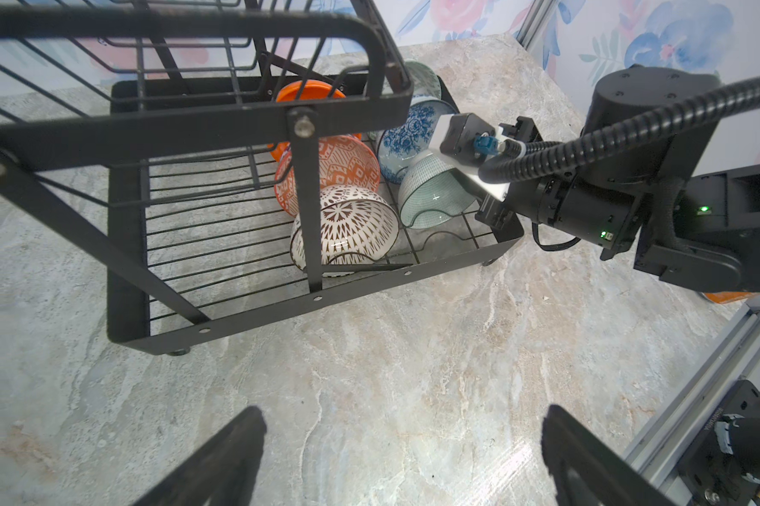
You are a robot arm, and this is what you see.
whats the distance gripper tips -> the rack at (178, 130)
(a) 28 cm
(b) 13 cm
Answer: (b)
Q: how far are the fingertips from the orange-white patterned bowl at (349, 165)?
(a) 14 cm
(b) 29 cm
Answer: (b)
